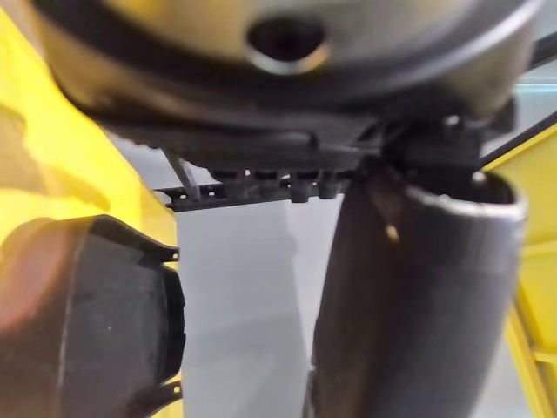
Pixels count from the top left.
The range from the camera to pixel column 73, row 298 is 16.0 cm.
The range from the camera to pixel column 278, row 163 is 6.8 cm.
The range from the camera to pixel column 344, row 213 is 6.4 cm.
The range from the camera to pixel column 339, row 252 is 6.6 cm.
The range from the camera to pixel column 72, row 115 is 22.1 cm.
